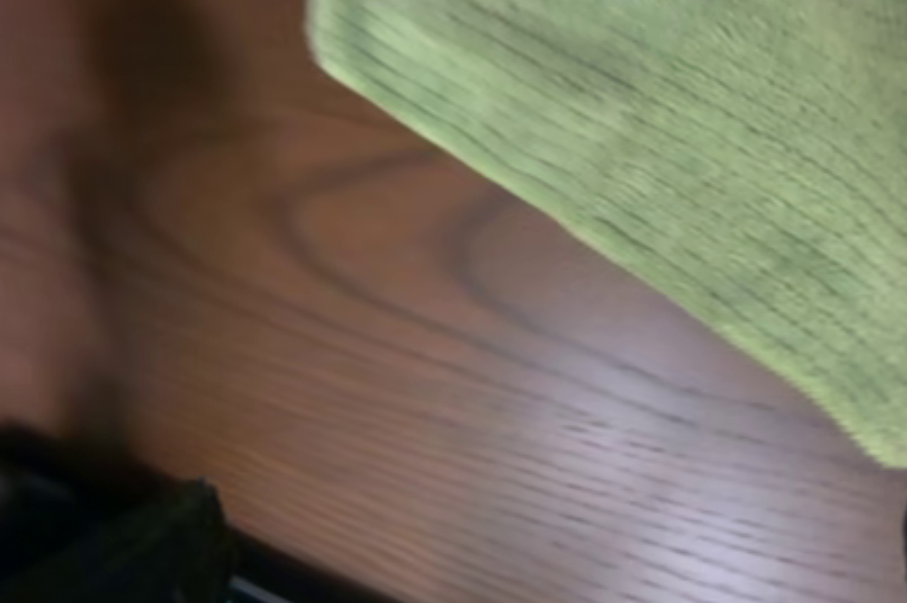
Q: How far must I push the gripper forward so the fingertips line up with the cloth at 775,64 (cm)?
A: about 16.1 centimeters
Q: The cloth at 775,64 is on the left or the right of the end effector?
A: right
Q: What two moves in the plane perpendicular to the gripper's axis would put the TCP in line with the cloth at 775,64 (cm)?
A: 6.8 centimeters to the right / 3.4 centimeters up
